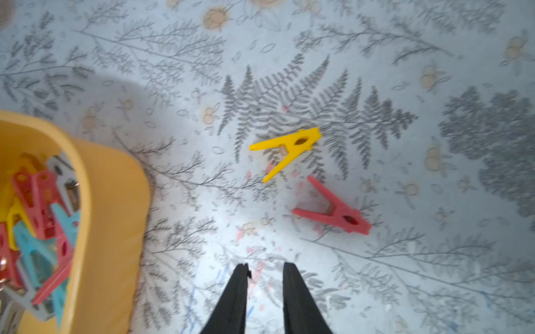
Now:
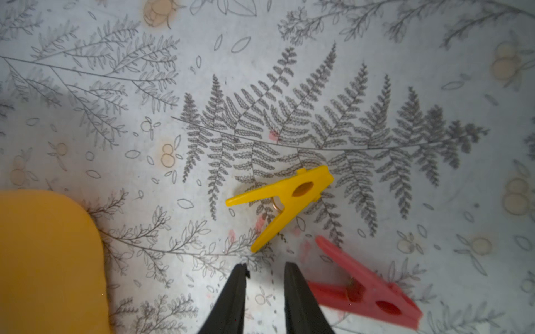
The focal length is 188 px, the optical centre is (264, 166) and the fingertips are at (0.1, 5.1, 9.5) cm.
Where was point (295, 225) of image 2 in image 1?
[293, 169]
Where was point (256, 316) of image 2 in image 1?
[261, 234]
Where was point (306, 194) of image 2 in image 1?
[303, 144]
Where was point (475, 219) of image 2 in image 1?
[408, 172]
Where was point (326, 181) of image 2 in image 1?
[317, 137]
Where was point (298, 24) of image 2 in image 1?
[307, 40]
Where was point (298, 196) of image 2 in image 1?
[298, 144]
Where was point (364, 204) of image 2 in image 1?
[340, 158]
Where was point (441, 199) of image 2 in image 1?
[389, 158]
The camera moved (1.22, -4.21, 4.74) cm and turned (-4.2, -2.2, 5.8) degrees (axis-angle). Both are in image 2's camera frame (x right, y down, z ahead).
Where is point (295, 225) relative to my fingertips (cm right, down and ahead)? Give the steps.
Match in image 1: (293, 169)
Lens distortion: small
Corrected for the turn = (293, 169) rotated by (4.2, 2.2, -5.8) degrees = (300, 152)
Parallax in y = 152 - 225 = -73 px
Pixels from centre = 152 - 166 = -14 px
Depth = (focal length × move down - pixels from centre × move ahead) / parallax = (188 × (-4.21) - (-14) × 4.74) / (-73) = (-791.48 - (-66.36)) / (-73) = -725.12 / (-73) = 9.9 cm
Right of the camera ≈ 1.6 cm
Down from the camera ≈ 2.9 cm
From the fingertips = (right, down, depth) - fingertips = (1.6, 2.9, 9.9) - (0.1, 5.1, 9.5) = (1.5, -2.2, 0.4) cm
Is that point where the fingertips would close? maybe
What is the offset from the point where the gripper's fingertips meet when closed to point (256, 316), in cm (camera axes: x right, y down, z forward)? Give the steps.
Match in image 1: (261, 234)
Lens distortion: small
Corrected for the turn = (261, 234) rotated by (4.2, 2.2, -5.8) degrees = (274, 218)
Parallax in y = 218 - 316 = -98 px
Pixels from centre = 218 - 166 = 52 px
Depth = (focal length × move down - pixels from centre × move ahead) / parallax = (188 × (-4.21) - 52 × 4.74) / (-98) = (-791.48 - 246.48) / (-98) = -1037.96 / (-98) = 10.6 cm
Right of the camera ≈ -0.4 cm
Down from the camera ≈ 7.9 cm
From the fingertips = (right, down, depth) - fingertips = (-0.4, 7.9, 10.6) - (0.1, 5.1, 9.5) = (-0.5, 2.8, 1.1) cm
Is that point where the fingertips would close? no
